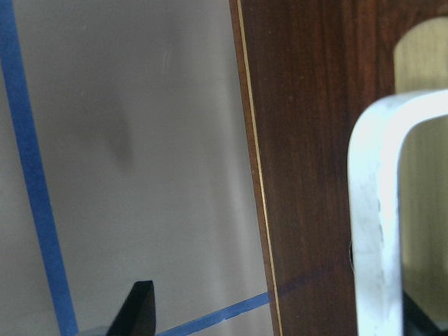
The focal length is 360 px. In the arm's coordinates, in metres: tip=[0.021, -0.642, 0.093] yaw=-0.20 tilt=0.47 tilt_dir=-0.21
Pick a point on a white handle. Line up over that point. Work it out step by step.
White handle: at (377, 203)
Going straight down, the gripper lands at: (188, 229)
Offset right in the image: about 0.013 m
Offset up in the image: about 0.048 m
Image right, in the arm's axes = (cos(yaw), sin(yaw)) = (cos(-0.20), sin(-0.20)) = (0.980, -0.199)
Image up, in the arm's axes = (-sin(yaw), cos(yaw)) = (0.199, 0.980)
Move = offset right * image right + offset up * image up = 0.013 * (0.980, -0.199) + 0.048 * (0.199, 0.980) = (0.022, 0.044) m
Goal = tip + move = (0.021, -0.642) + (0.022, 0.044) = (0.043, -0.598) m
Distance to move = sqrt(0.022^2 + 0.044^2) = 0.049 m
Already lined up (within 0.02 m)? 0.049 >= 0.02, so no
